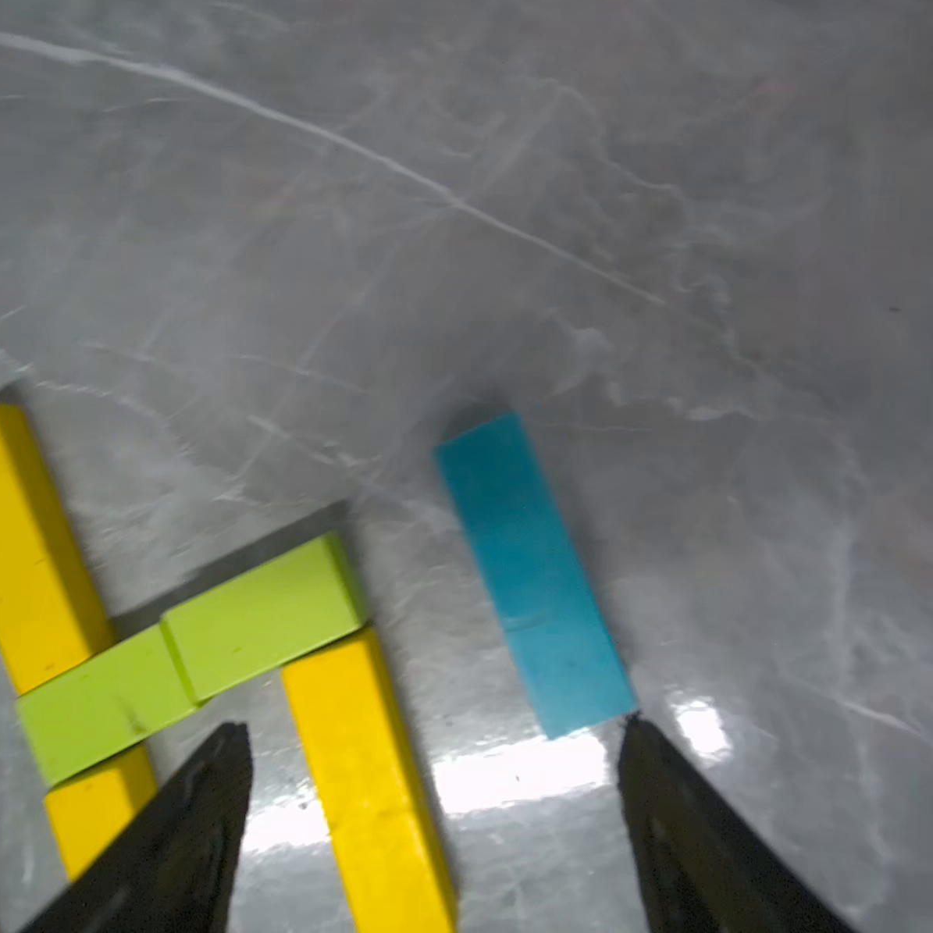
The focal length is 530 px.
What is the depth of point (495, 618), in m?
0.174
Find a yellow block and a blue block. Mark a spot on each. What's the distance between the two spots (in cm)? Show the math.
Yellow block: pixel (388, 849), depth ≈ 16.5 cm
Blue block: pixel (554, 628), depth ≈ 15.7 cm
Gap across the image ≈ 8.4 cm
Depth gap = 16.5 − 15.7 = 0.8 cm
Total distance = √(gap across the image² + depth gap²) = √(8.4² + 0.8²) = 8.4 cm
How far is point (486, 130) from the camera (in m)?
0.176
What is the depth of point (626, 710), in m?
0.154
